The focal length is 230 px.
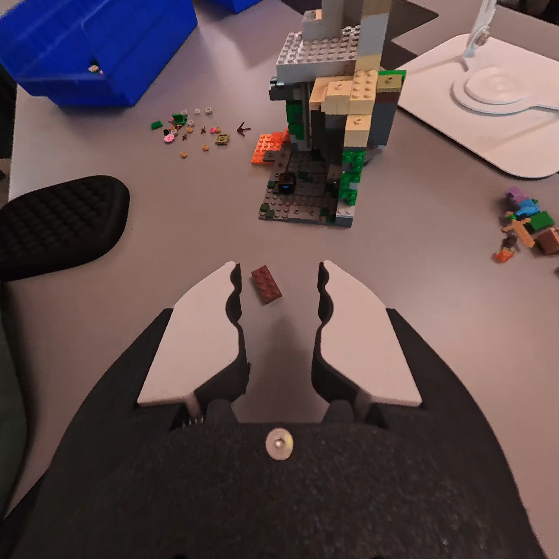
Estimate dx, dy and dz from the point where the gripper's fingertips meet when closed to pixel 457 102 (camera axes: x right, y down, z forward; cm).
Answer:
(20.4, -19.4, 12.4)

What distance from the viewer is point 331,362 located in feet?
0.233

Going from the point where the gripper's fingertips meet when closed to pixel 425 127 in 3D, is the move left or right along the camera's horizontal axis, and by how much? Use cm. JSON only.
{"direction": "right", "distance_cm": 16.7}

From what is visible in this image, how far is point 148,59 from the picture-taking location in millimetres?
393

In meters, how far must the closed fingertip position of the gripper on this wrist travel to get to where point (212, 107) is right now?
0.341

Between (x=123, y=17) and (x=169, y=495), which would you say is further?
(x=123, y=17)

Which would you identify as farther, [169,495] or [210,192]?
[210,192]

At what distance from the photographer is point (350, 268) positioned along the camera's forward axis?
0.214 metres

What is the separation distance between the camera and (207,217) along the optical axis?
267 mm

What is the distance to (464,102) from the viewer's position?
261mm

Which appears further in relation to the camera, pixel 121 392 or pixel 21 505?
pixel 21 505

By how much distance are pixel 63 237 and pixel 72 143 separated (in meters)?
0.225

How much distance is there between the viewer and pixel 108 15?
0.319m

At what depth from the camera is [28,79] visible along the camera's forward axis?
0.381m

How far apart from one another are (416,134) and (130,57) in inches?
17.23

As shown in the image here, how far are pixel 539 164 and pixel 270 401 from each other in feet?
1.066

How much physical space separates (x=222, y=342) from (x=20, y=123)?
65.6 cm

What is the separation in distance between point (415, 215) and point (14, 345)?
0.421 metres

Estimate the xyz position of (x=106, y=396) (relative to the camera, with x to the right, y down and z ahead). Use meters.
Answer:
(-0.046, 0.031, 0.062)

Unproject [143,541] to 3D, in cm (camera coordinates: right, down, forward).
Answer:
(-2.2, 4.2, 3.8)

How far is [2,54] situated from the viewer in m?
0.370

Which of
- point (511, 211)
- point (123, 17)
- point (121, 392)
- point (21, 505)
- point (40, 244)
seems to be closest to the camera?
point (121, 392)

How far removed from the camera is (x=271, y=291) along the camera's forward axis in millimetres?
207

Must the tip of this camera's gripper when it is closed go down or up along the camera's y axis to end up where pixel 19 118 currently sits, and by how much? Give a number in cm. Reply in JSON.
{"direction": "up", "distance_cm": 29.5}

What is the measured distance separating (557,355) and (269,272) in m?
0.216

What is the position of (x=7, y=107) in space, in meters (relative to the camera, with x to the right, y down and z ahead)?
(-1.051, -0.662, 0.905)

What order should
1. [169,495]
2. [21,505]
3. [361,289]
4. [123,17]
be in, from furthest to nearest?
[123,17], [21,505], [361,289], [169,495]
